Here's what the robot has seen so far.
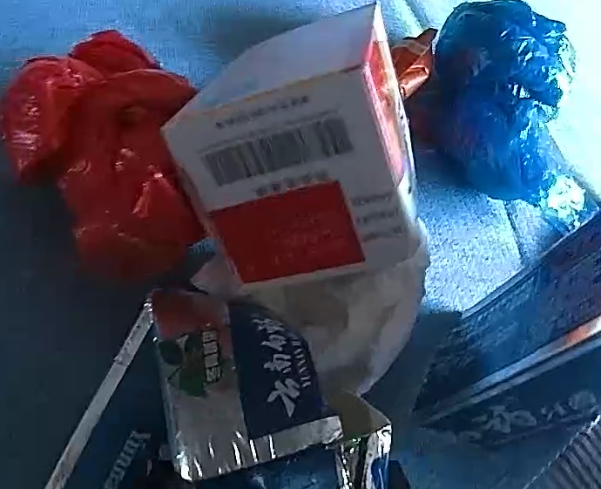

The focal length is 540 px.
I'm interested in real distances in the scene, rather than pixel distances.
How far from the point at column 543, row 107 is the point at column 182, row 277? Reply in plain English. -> They're about 178 millimeters apart.
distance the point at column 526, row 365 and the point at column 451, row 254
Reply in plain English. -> Estimated: 83 millimeters.
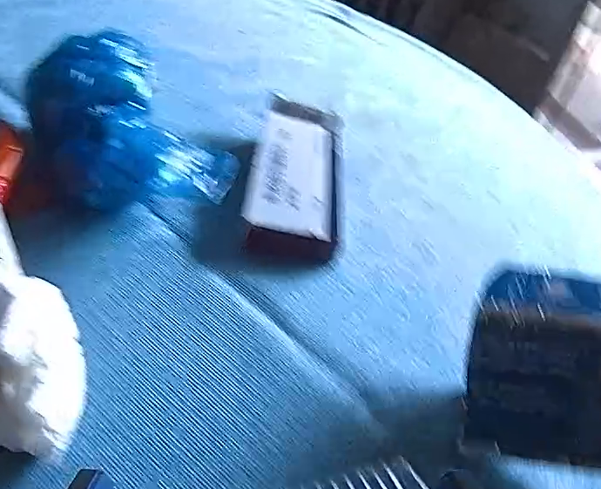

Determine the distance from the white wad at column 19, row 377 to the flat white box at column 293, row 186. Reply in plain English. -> Approximately 164 millimeters.
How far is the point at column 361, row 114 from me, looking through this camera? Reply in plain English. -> Roughly 377 millimeters from the viewpoint.
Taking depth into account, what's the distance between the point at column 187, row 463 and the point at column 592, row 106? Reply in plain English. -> About 1890 millimeters apart.
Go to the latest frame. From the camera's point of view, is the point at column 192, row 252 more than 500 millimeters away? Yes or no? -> no
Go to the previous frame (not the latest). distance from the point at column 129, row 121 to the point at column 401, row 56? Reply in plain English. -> That's roughly 131 millimeters.
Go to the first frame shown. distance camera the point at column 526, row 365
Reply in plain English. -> Somewhere near 127 millimeters.
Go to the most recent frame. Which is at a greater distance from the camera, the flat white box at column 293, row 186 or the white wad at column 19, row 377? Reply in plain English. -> The flat white box, it's more distant.
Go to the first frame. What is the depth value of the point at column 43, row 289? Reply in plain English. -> The camera is 144 millimeters from the point at column 43, row 289.
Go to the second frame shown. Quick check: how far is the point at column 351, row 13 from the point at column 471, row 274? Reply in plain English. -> Around 434 millimeters, point to point.
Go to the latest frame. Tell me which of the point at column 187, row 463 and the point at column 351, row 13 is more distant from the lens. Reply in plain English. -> The point at column 351, row 13 is the more distant one.
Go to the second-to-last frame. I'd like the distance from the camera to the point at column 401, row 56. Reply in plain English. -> Around 219 millimeters.
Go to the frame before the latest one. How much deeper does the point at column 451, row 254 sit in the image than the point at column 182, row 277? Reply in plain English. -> by 46 millimeters
